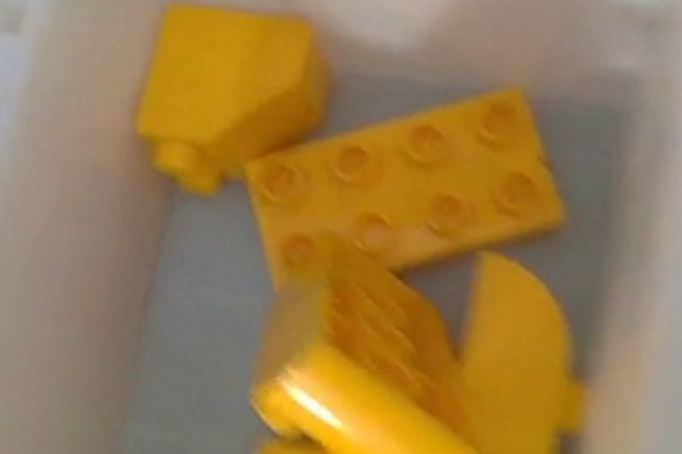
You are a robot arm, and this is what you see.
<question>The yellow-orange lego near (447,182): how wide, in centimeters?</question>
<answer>3.0 cm</answer>
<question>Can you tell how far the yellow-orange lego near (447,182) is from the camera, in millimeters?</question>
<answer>207 mm</answer>
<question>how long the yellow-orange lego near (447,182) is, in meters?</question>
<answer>0.063 m</answer>
